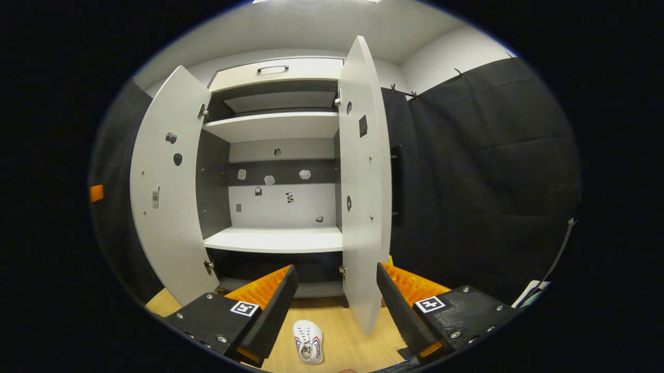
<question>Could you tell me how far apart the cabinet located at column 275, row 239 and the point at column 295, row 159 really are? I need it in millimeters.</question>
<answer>401</answer>
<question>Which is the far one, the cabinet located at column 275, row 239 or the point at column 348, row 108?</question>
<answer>cabinet located at column 275, row 239</answer>
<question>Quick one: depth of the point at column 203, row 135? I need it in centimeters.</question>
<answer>41.2</answer>
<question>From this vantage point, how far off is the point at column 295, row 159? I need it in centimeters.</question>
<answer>71.5</answer>
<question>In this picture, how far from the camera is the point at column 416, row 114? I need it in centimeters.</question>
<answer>93.8</answer>
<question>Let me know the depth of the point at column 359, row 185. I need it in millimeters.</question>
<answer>297</answer>
